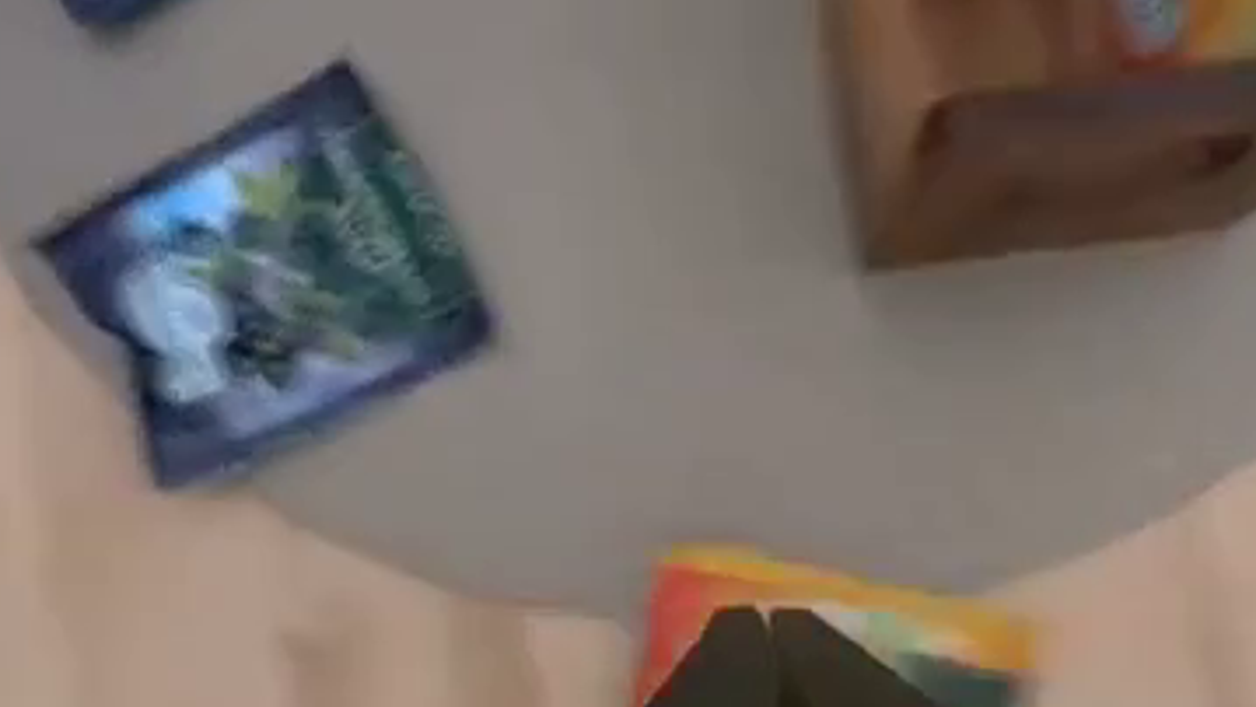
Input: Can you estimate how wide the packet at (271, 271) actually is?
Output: The true width of the packet at (271, 271) is 0.068 m.
